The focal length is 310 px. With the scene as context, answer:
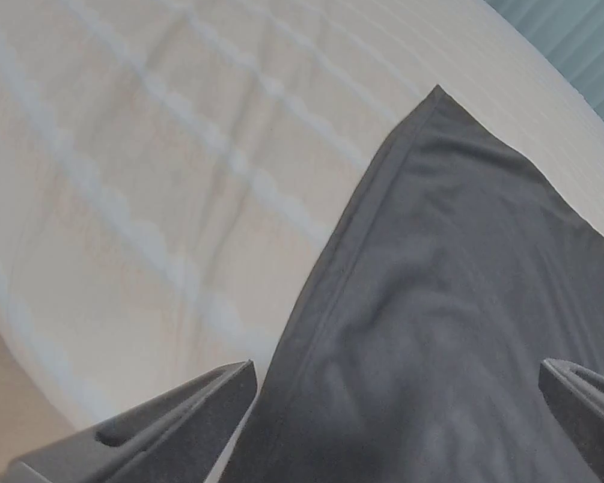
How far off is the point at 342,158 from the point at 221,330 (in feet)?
0.49

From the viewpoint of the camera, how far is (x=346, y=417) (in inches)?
5.99

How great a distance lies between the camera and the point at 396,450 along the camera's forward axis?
5.88 inches

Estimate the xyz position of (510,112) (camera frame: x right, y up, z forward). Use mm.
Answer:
(325, 211, 399)

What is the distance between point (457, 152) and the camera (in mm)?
276

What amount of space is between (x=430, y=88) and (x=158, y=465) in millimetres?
406

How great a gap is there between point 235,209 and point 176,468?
0.15 m

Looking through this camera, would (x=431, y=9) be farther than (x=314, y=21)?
Yes

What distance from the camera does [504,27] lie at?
746 millimetres

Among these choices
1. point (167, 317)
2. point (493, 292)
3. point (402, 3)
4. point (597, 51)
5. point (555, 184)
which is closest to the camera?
point (167, 317)

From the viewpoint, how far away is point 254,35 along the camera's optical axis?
26.6cm

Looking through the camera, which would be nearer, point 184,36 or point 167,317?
point 167,317

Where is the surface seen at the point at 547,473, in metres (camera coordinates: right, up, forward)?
(0.167, -0.184, 0.155)

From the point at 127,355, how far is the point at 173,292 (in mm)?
38

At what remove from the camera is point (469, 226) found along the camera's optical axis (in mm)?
241

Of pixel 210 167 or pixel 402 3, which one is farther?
pixel 402 3

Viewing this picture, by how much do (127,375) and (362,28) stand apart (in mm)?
417

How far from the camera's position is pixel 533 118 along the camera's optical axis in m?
0.42

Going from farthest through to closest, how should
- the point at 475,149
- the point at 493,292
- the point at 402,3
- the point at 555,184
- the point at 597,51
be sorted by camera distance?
the point at 597,51, the point at 402,3, the point at 555,184, the point at 475,149, the point at 493,292

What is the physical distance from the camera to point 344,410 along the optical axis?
6.05 inches

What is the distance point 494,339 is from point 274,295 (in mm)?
164

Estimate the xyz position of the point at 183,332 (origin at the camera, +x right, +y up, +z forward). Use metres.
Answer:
(-0.060, -0.045, 0.157)

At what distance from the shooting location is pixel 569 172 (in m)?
0.39
